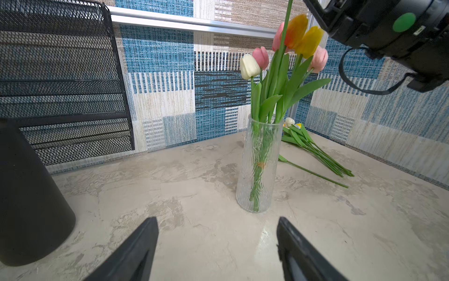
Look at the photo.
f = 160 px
Q1. If a text caption were centered exactly between the vase at 264,135 and the dark cylinder at 36,213, on which side of the caption would the dark cylinder at 36,213 be: right or left?
A1. left

Q2. Tracing a straight line with your finger from the dark cylinder at 36,213 toward the vase at 264,135, do you move right or left?
A2. right

Q3. A stop to keep the pink tulip at 259,53 from being shoved away by the gripper should go on which side of the pink tulip at 259,53, right or left, in the camera's view?
A3. right

